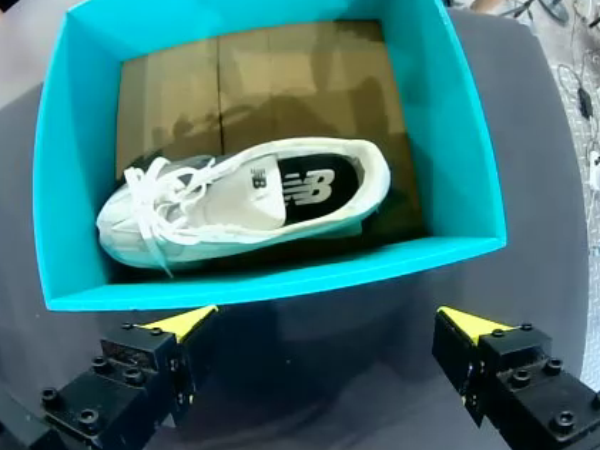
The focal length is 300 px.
What's the distance from my viewpoint to the spot at (452, 22)?

32.7 cm

Compare the spot at (549, 53) with the spot at (284, 184): which one is closer to the camera?

The spot at (284, 184)

What's the camera's distance to the spot at (402, 93)?

30.4 cm

Find the depth of the spot at (425, 200).

30.2 cm

What's the range from the camera to the spot at (225, 311)?

32.0 cm

Could you tell me how far apart the spot at (452, 22) and the spot at (402, 93) really are?

18.5 cm

dist the spot at (284, 184) to the spot at (549, 53)?

198.4 cm

In the actual world, the spot at (425, 200) is how far from the spot at (304, 356)?

22.1 cm

